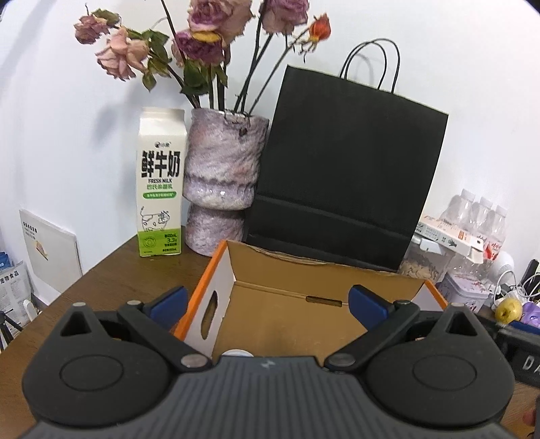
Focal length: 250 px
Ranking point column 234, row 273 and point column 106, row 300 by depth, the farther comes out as point column 234, row 273.
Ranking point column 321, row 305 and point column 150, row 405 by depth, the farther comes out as point column 321, row 305.
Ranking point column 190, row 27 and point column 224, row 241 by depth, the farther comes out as point column 224, row 241.
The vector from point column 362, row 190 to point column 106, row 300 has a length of 39cm.
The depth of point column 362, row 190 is 35cm.
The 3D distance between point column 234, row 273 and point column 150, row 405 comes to 33cm.
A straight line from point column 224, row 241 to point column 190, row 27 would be 28cm long.
